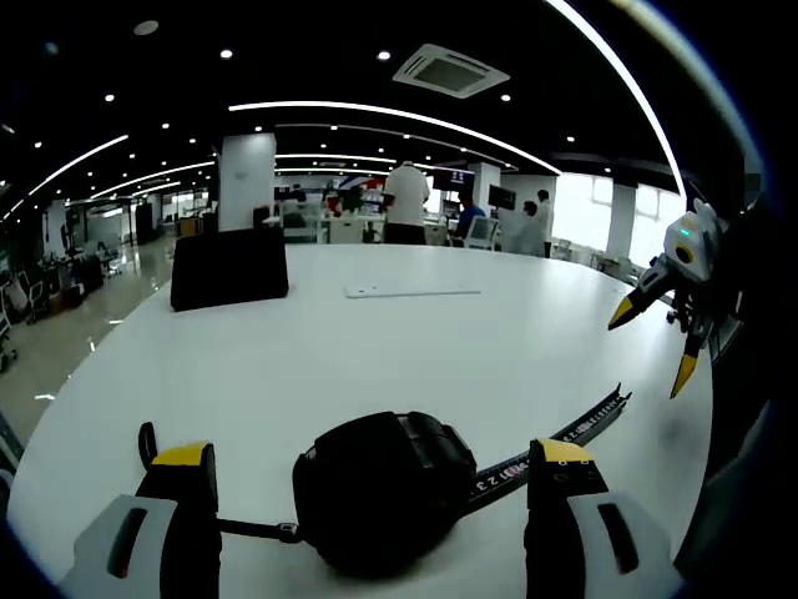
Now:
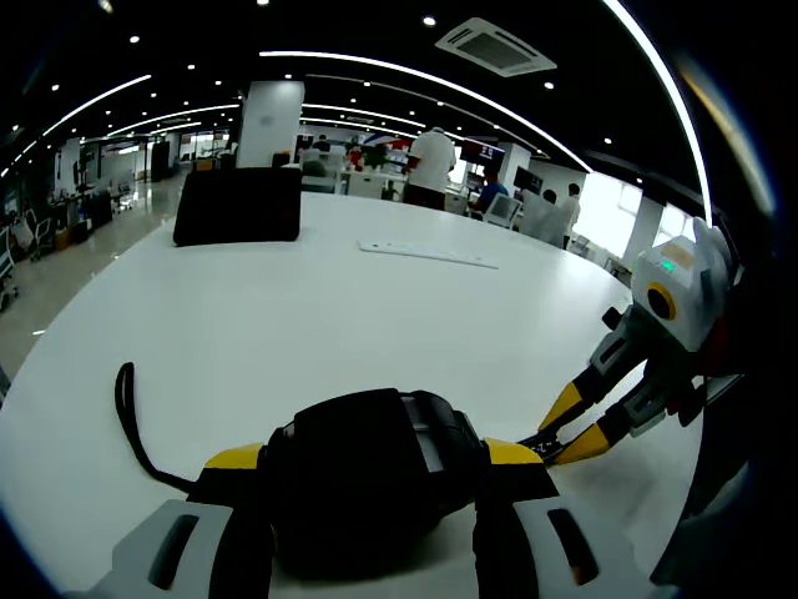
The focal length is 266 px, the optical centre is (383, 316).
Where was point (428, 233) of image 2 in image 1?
[412, 270]
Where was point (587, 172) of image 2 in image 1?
[557, 175]
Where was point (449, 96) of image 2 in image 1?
[414, 128]
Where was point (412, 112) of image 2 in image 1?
[381, 150]
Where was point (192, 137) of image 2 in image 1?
[173, 198]
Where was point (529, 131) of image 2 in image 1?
[495, 148]
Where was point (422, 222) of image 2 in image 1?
[405, 260]
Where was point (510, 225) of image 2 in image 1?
[491, 245]
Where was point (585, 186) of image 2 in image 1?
[557, 189]
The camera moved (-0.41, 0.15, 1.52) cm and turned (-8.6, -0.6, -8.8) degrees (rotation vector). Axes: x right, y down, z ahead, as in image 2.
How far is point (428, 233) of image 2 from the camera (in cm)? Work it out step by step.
Same point in image 1: (412, 270)
Lens distortion: small
Corrected for the turn = (412, 270) rotated by (8.6, 0.6, 8.8) degrees = (426, 233)
Parallax in x = 426 - 428 = -2 px, too small to triangulate
Estimated depth ≈ 64.3 cm
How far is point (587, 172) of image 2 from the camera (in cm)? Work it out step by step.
Same point in image 1: (557, 175)
Lens distortion: too large to triangulate
Estimated depth ≈ 417.6 cm
